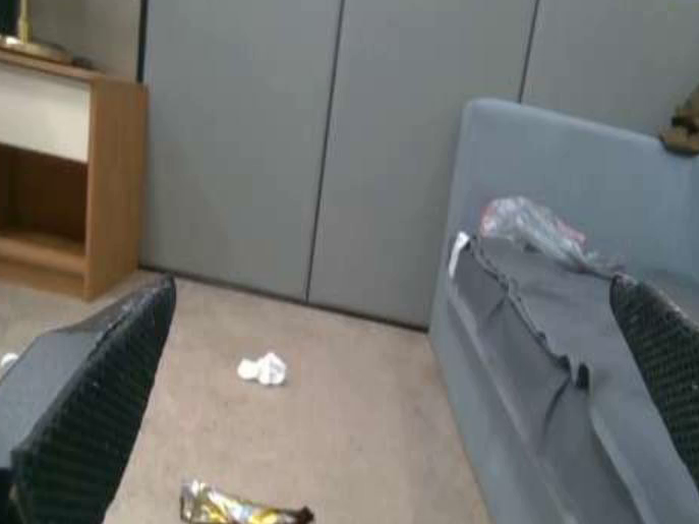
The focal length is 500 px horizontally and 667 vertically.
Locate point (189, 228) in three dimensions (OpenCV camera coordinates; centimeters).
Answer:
(-50.3, -7.9, 157.4)

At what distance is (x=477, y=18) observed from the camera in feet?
4.71

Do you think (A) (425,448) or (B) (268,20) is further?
(B) (268,20)

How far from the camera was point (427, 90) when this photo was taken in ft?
4.84

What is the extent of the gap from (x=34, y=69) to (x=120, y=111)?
208 mm

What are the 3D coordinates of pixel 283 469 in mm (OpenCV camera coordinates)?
(-112, 265, 841)

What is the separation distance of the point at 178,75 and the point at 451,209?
2.801 ft

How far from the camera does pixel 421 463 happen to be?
94.4cm

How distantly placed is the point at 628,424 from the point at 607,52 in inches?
48.53

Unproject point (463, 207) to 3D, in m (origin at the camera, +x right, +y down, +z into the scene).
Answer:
(0.316, -0.113, 1.376)

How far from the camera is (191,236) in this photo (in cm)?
158.0

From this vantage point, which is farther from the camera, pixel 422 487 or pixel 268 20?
pixel 268 20

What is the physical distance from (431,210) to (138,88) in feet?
2.94

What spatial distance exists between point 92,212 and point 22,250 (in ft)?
0.80

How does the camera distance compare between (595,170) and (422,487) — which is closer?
(422,487)

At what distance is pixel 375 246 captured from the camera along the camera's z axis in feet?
5.14

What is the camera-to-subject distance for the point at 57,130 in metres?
1.21

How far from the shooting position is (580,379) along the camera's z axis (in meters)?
0.55

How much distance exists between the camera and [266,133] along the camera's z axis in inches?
59.58

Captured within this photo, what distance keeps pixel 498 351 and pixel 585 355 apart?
0.22m

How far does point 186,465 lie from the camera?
0.79 m
